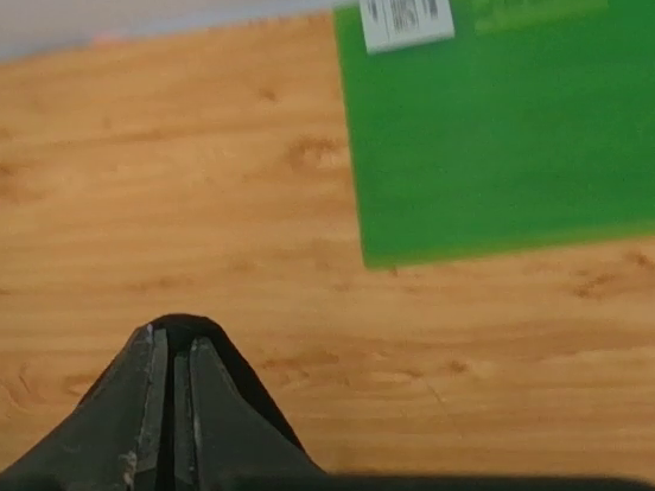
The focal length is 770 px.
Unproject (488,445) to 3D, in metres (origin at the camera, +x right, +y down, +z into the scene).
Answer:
(0.099, 0.128, 0.513)

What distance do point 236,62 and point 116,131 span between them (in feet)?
0.406

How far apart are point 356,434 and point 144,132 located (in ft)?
1.057

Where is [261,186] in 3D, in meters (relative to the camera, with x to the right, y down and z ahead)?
(-0.055, -0.047, 0.624)

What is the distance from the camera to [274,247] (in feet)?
1.958

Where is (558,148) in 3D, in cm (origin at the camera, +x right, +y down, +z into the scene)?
(16.4, -7.1, 60.5)

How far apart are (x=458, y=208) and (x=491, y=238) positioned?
0.034 m

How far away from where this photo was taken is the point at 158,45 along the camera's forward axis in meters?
0.709

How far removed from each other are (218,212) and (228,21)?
0.665 feet

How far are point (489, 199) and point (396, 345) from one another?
13.1 centimetres

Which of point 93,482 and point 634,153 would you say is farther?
point 634,153

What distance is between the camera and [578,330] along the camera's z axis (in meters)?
0.542

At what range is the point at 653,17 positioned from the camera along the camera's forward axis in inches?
25.43

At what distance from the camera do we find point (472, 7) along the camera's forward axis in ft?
2.200

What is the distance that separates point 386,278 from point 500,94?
0.176 meters

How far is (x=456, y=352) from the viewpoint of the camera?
54.4cm

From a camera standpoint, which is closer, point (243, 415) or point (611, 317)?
point (243, 415)

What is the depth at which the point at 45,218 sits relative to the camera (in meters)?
0.637

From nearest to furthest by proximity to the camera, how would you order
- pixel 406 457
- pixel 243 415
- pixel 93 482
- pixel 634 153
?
pixel 93 482
pixel 243 415
pixel 406 457
pixel 634 153

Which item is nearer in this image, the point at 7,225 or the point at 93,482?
the point at 93,482

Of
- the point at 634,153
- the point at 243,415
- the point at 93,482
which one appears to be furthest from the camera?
the point at 634,153

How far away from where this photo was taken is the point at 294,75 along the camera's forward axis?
0.670m

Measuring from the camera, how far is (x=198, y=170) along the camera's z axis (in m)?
0.638
